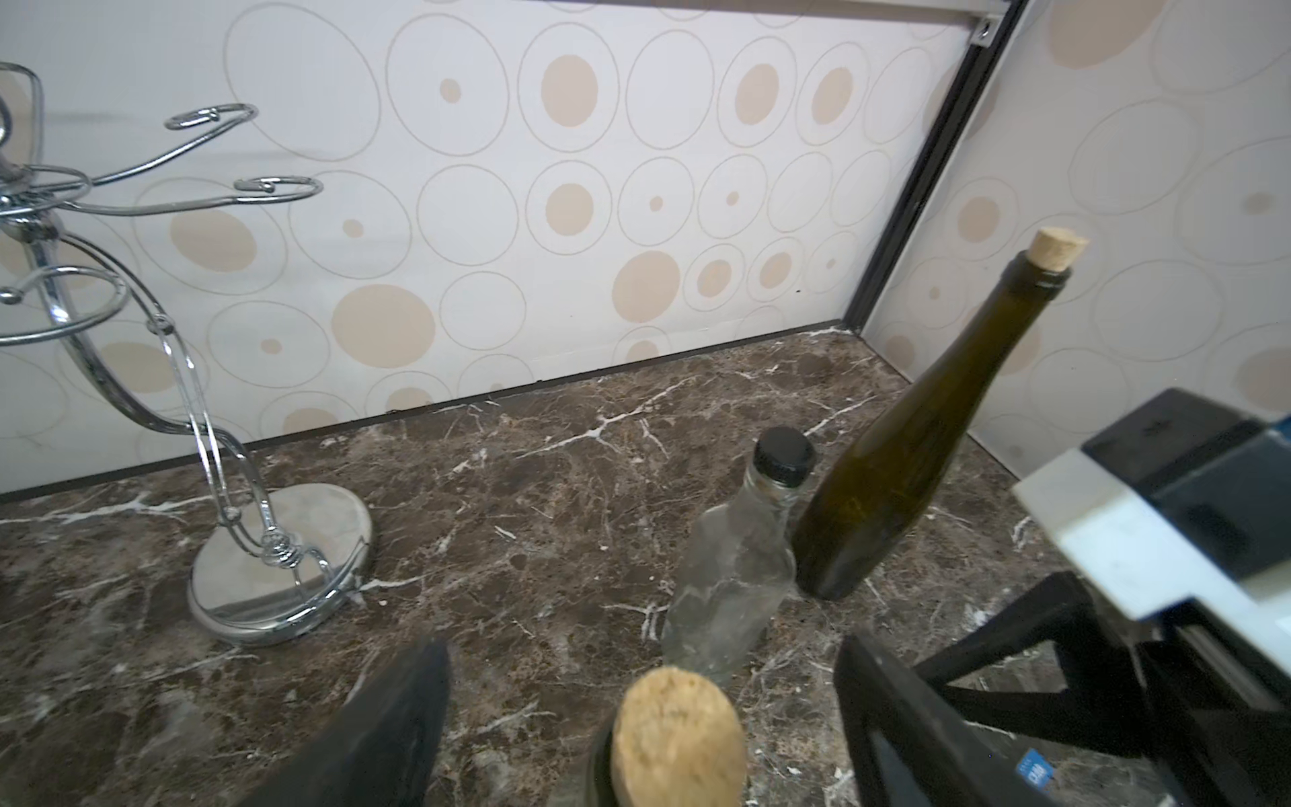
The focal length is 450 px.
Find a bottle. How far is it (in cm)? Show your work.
Pixel: (871, 497)
Edge pixels: (800, 588), (1077, 235)
Apparent span = sqrt((1077 - 800)^2 + (588 - 235)^2) = 449 px
Real span ≈ 34.2 cm
Depth = focal length * real span / apparent span = 450 * 34.2 / 449 = 34.3 cm
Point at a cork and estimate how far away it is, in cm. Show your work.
Pixel: (678, 763)
Edge pixels: (612, 737), (744, 737)
Apparent span = 744 - 612 = 132 px
Real span ≈ 2.2 cm
Depth = focal length * real span / apparent span = 450 * 2.2 / 132 = 7.5 cm
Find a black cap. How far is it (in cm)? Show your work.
Pixel: (782, 455)
Edge pixels: (758, 441), (812, 468)
Apparent span = sqrt((812 - 758)^2 + (468 - 441)^2) = 60 px
Real span ≈ 2.7 cm
Depth = focal length * real span / apparent span = 450 * 2.7 / 60 = 20.2 cm
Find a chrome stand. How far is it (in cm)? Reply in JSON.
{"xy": [276, 573], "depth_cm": 39.7}
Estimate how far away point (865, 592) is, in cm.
46.1
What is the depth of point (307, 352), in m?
0.506
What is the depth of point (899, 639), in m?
0.431
